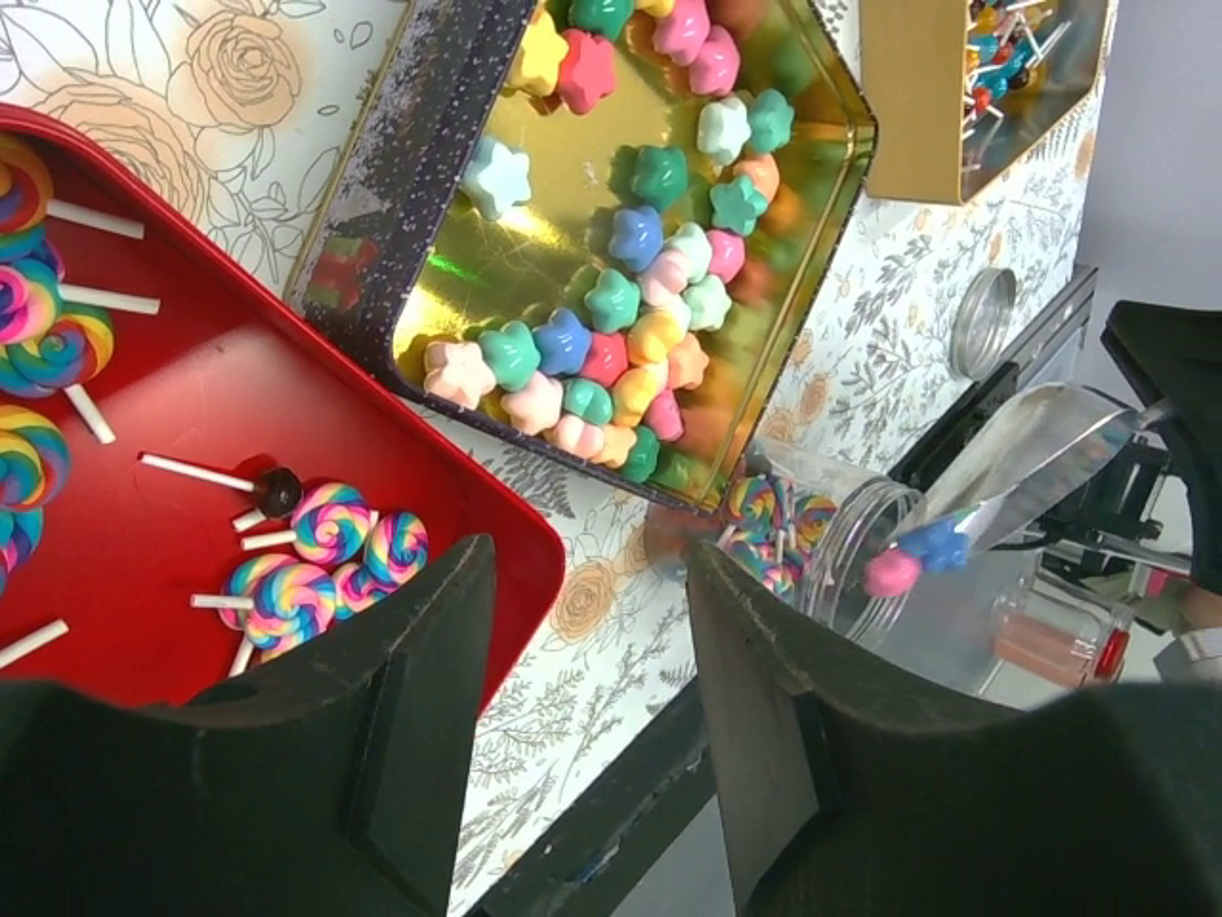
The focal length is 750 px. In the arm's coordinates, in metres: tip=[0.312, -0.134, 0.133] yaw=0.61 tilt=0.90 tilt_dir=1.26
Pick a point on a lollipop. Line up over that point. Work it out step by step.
Lollipop: pixel (31, 440)
Going straight down, the gripper lands at: (324, 423)
Offset right in the image ≈ -0.072 m
Offset up in the image ≈ 0.015 m (measured in the arm's xy plane; from this camera angle, the point appears below the landing spot)
Image right, in the arm's axes = (cos(yaw), sin(yaw)) = (cos(0.61), sin(0.61)) = (0.820, 0.573)
Image up, in the arm's axes = (-sin(yaw), cos(yaw)) = (-0.573, 0.820)
Move = offset right · image right + offset up · image up = -0.072 · (0.820, 0.573) + 0.015 · (-0.573, 0.820) = (-0.068, -0.029) m
Goal = tip + move = (0.312, -0.134) + (-0.068, -0.029) = (0.244, -0.163) m
Distance to move = √((-0.068)² + (-0.029)²) = 0.074 m
Already lined up (within 0.02 m)? 0.074 ≥ 0.02, so no
